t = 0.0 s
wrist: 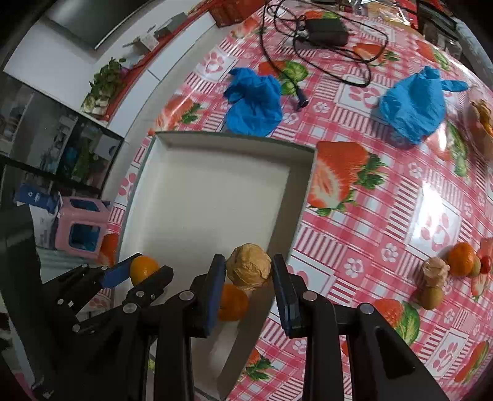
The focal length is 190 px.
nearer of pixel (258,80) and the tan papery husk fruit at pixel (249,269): the tan papery husk fruit at pixel (249,269)
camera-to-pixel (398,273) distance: 5 inches
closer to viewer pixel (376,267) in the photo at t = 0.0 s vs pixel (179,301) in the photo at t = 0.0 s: pixel (179,301) in the photo at t = 0.0 s
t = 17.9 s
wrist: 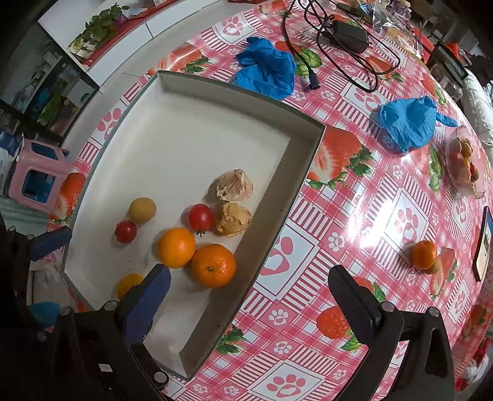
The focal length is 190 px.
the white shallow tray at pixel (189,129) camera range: 8 inches
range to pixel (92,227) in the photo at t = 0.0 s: 37 inches
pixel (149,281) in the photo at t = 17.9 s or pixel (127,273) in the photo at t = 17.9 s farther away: pixel (127,273) in the photo at t = 17.9 s
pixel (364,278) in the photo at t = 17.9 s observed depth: 7 inches
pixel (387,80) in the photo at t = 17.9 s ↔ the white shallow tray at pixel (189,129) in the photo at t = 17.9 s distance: 13 inches
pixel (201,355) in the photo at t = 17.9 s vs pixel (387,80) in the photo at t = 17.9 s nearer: pixel (201,355) in the photo at t = 17.9 s
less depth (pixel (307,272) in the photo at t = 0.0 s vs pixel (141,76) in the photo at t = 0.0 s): pixel (307,272) in the photo at t = 0.0 s
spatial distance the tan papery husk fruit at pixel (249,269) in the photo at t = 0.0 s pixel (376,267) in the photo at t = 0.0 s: 5 inches
